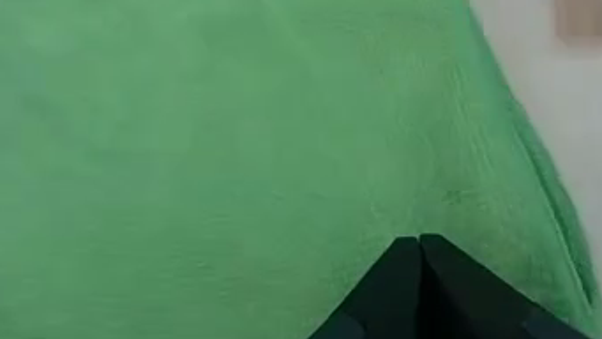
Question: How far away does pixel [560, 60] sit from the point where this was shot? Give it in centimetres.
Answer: Estimated at 13.2 centimetres.

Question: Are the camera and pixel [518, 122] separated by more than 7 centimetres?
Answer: Yes.

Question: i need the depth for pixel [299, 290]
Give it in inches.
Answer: I'd estimate 4.6 inches.

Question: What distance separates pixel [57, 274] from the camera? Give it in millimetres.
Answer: Its depth is about 128 millimetres.

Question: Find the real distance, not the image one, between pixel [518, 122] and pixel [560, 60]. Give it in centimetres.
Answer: Around 2.3 centimetres.

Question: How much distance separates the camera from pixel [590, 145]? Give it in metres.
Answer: The depth is 0.120 metres.

